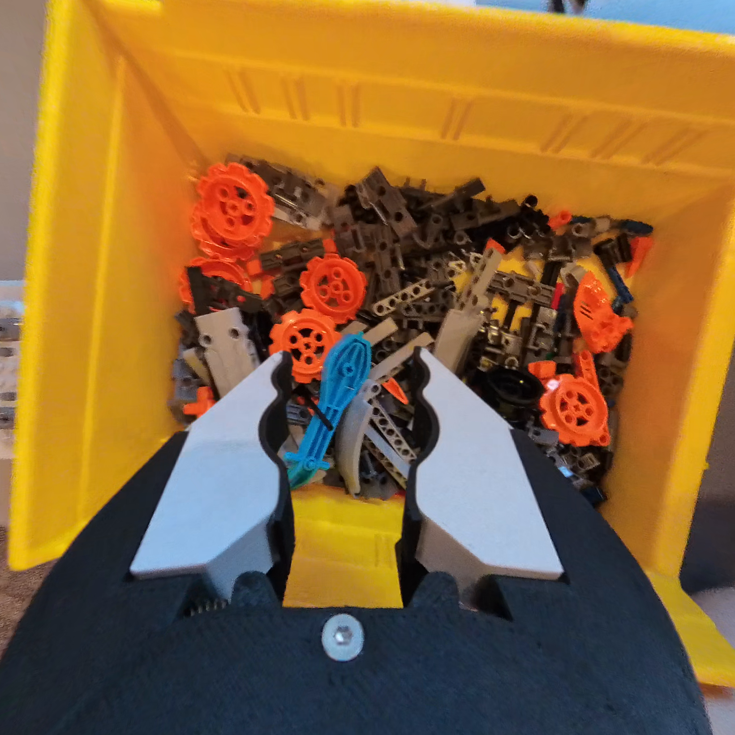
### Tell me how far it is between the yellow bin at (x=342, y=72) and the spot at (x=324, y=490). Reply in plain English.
That's roughly 20.2 cm.

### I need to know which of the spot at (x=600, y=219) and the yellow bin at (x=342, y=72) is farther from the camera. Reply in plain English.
The spot at (x=600, y=219), by depth.

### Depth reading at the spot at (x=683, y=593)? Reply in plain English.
It's 17.2 cm away.

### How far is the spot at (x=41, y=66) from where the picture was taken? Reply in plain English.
22.3 cm.

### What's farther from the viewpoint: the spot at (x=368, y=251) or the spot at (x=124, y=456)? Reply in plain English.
That would be the spot at (x=368, y=251).

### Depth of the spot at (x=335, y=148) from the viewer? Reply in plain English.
About 19.0 cm from the camera.

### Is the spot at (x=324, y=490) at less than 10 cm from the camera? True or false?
false

